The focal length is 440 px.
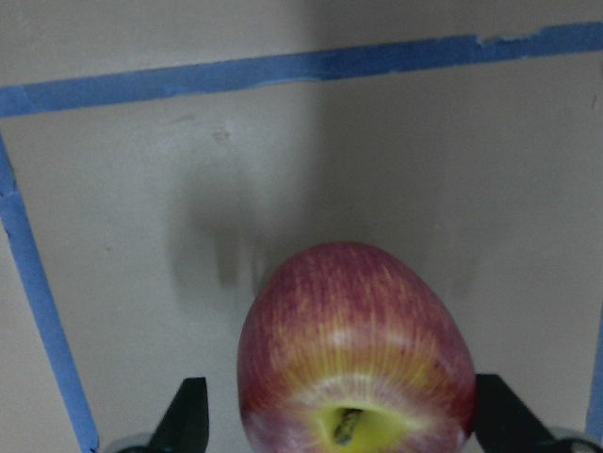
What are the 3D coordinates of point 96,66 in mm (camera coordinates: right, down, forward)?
(-69, -54, 145)

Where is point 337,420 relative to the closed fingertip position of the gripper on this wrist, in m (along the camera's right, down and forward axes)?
(-0.002, 0.000, -0.029)

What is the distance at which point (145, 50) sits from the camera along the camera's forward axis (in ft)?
0.47

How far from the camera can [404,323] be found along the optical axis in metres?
0.13

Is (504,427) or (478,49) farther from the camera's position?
(478,49)

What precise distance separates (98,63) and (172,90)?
0.082 feet

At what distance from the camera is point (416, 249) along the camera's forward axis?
0.17 meters

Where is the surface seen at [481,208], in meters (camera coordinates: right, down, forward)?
(0.070, -0.008, 0.171)

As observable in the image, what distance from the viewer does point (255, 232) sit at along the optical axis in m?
0.17

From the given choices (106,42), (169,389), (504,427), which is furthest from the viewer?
(169,389)

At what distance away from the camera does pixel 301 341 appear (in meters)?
0.12

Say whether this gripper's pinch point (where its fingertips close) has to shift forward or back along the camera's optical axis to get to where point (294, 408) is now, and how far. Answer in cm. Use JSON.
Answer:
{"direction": "back", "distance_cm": 3.5}

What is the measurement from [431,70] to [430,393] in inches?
4.18

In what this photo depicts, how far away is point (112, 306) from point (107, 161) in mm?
58

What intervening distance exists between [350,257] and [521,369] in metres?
0.11

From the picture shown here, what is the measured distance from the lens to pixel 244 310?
180 mm

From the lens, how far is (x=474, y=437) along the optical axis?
0.688 ft

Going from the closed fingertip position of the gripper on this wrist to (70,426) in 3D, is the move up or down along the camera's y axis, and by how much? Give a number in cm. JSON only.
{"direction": "down", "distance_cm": 3.0}

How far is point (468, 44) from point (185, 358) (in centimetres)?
16.3

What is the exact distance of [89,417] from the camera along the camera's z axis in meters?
0.19

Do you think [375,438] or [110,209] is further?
[110,209]

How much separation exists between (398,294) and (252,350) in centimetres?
4.8

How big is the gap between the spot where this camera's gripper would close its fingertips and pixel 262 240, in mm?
61

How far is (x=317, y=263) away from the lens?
0.15 m

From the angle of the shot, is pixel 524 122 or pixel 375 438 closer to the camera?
pixel 375 438

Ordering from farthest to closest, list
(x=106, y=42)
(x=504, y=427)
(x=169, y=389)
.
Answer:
(x=169, y=389) > (x=106, y=42) > (x=504, y=427)

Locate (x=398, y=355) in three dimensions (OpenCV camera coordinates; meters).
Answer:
(0.026, 0.035, 0.122)
